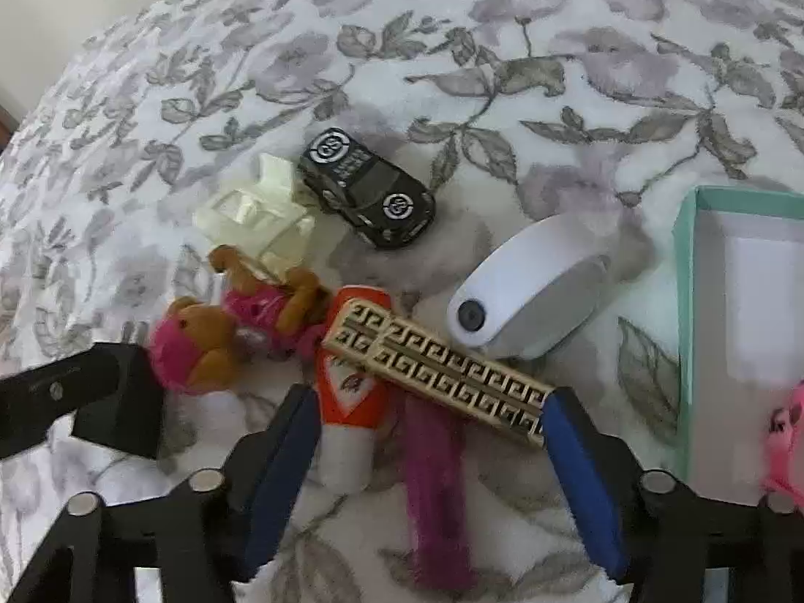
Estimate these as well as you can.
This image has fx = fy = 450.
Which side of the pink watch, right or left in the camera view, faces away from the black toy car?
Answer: Right.
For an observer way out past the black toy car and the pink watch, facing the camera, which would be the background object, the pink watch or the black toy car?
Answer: The pink watch.
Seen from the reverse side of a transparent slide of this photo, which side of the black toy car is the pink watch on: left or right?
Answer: Left.
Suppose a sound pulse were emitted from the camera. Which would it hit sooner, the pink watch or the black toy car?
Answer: The pink watch.
